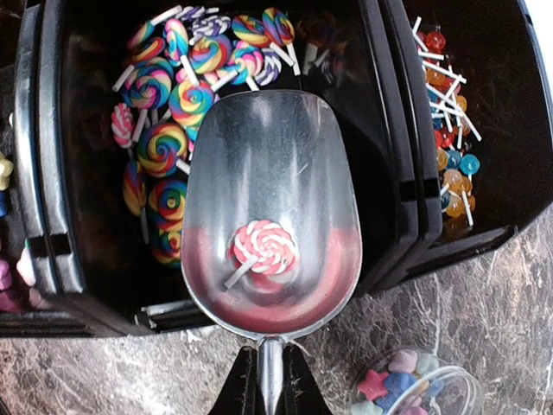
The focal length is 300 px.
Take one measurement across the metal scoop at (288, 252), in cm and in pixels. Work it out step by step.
Real size ~ 5.5 cm
Endpoints: (181, 252), (361, 252)
Apparent size = 361 - 181 = 180 px
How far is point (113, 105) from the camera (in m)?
0.12
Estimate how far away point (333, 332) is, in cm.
18.8
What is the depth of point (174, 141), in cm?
13.7
